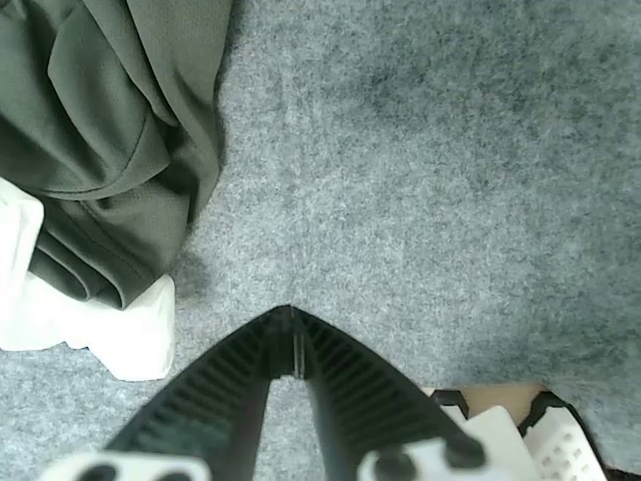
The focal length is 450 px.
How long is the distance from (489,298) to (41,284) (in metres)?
0.197

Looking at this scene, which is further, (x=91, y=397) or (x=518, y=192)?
(x=91, y=397)

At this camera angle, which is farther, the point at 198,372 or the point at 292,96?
the point at 292,96

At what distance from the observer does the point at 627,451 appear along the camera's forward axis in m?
0.241

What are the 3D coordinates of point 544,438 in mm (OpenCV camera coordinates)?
(117, 102, 234)

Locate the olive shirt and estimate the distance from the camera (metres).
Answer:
(101,150), 0.169 metres

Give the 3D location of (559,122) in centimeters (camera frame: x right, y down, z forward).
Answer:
(10.3, -5.1, 19.5)

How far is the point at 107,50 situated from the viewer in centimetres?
16.4

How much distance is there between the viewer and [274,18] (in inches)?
7.33

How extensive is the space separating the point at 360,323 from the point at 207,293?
7.8 centimetres

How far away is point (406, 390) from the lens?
0.310 feet

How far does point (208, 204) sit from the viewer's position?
0.213 m

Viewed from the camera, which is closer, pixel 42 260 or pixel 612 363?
pixel 42 260

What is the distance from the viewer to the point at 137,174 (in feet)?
0.584

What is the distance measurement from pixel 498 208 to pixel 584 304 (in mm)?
64

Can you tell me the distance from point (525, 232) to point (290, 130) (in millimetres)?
118

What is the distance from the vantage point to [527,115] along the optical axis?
0.195m

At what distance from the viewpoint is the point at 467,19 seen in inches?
7.23
